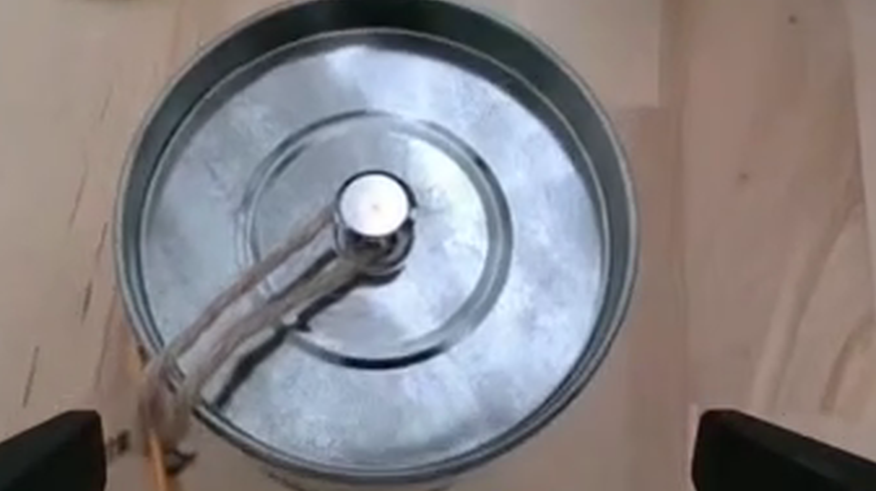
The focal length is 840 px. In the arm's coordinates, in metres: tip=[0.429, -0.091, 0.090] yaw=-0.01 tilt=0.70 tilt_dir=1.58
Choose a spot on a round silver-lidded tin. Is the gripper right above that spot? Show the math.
Round silver-lidded tin: at (373, 102)
Spot straight below the gripper: (408, 459)
Error right in the picture ≈ -0.004 m
Error up in the picture ≈ 0.055 m
Picture right, in the arm's axes = (cos(yaw), sin(yaw)) = (cos(-0.01), sin(-0.01)) = (1.000, -0.010)
Picture up, in the arm's axes = (-sin(yaw), cos(yaw)) = (0.010, 1.000)
Move = error right * picture right + error up * picture up = -0.004 * (1.000, -0.010) + 0.055 * (0.010, 1.000) = (-0.003, 0.055) m
New position = tip + move = (0.429, -0.091) + (-0.003, 0.055) = (0.426, -0.036) m
Distance to move = sqrt((-0.003)^2 + 0.055^2) = 0.055 m
Lined up (within 0.02 m)? 0.055 >= 0.02, so no
